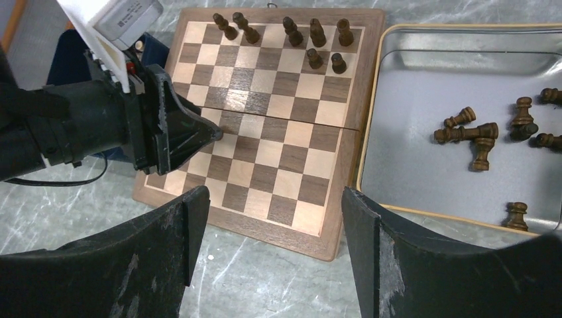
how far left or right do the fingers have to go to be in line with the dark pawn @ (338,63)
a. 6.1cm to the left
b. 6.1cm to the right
b.
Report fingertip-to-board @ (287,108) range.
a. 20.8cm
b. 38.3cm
a.
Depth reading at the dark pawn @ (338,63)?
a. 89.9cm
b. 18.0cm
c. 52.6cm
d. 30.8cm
d.
